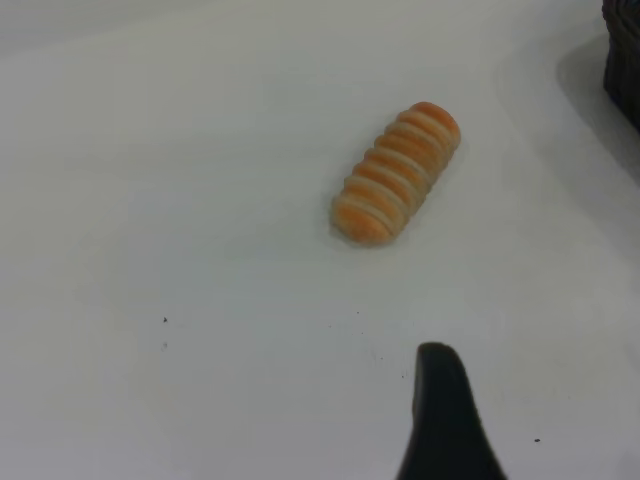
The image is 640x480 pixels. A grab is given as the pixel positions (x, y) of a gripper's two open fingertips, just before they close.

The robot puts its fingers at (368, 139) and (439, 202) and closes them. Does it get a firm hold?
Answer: Yes

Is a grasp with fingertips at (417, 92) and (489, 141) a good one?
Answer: No

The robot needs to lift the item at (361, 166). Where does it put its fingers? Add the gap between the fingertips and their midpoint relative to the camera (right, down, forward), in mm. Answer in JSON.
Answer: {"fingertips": [[355, 153], [438, 202]], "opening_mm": 86, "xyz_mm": [61, -61, 538]}

